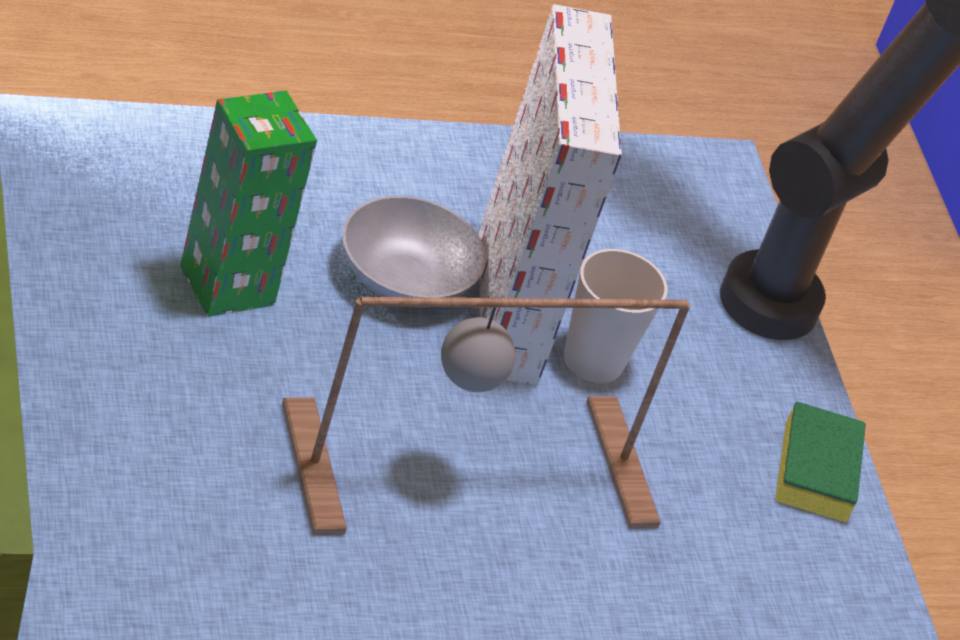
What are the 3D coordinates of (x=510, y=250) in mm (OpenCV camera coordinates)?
(29, -66, 2549)

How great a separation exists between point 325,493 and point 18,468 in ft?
2.51

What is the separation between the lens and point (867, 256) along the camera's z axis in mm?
4130

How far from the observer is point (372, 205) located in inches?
105.40

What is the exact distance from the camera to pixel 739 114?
4.31 metres

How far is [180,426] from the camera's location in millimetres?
2459

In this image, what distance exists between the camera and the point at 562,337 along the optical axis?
8.744 ft

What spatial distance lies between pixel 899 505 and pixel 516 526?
1402mm

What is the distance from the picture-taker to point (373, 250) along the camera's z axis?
105.53 inches

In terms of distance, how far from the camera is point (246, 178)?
2.45 m

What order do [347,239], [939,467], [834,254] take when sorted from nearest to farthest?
[347,239] < [939,467] < [834,254]

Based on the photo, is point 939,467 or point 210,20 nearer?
point 939,467

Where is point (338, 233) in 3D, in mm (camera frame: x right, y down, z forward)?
(-142, -87, 2696)

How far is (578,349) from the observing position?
2608 mm

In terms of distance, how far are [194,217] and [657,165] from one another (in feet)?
1.90

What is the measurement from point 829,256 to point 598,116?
172.9 cm
